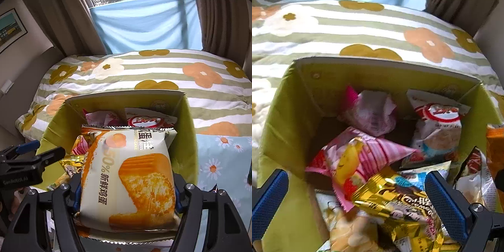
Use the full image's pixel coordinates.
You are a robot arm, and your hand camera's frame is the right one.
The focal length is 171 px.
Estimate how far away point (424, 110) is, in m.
0.235
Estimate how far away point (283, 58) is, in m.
0.628
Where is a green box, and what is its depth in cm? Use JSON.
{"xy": [279, 131], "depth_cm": 17.9}
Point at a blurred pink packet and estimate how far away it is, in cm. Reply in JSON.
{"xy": [371, 113], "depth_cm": 22.8}
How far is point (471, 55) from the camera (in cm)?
84.0
